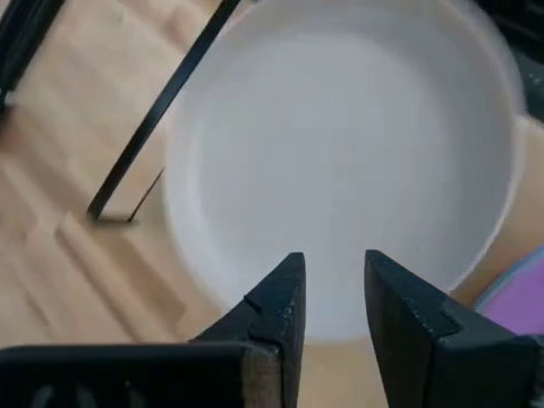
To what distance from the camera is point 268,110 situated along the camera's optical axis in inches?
8.78

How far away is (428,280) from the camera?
18.2cm

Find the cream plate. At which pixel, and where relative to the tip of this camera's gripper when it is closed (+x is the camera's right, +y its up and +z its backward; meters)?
[345,159], offset (0.023, 0.045, -0.103)

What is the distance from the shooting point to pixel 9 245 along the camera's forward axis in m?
0.574

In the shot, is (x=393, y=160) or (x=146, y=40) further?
(x=146, y=40)

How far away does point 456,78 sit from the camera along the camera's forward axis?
17.7 cm

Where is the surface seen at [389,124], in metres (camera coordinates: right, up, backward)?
(0.066, 0.045, -0.200)

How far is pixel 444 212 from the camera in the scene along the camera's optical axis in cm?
18.5

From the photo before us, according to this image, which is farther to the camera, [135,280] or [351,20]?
[135,280]

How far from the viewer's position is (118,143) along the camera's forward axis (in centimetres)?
49.5

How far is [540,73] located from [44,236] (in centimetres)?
83.6

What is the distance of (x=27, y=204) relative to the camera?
56.2 centimetres

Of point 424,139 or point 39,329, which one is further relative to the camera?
point 39,329

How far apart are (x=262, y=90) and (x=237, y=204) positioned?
7.1 cm

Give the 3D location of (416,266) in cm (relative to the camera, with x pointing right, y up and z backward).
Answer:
(7.7, -3.3, -18.9)

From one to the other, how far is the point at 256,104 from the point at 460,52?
11.4cm

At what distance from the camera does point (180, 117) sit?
0.223m

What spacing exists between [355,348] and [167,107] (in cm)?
18.0
